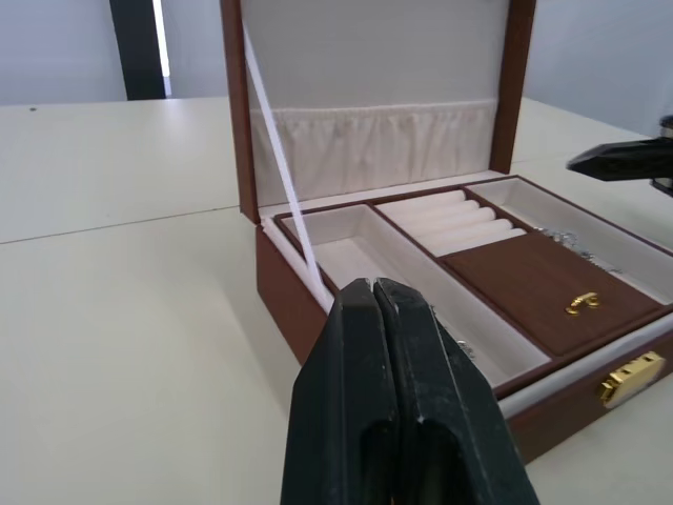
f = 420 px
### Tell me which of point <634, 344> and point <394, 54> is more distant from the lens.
point <394, 54>

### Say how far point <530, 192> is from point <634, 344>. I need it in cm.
16.7

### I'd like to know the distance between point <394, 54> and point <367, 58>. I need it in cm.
2.3

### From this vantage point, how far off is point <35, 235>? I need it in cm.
30.9

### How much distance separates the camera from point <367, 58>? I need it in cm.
27.5

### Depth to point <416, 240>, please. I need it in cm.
24.2

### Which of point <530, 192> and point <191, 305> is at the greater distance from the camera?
point <530, 192>

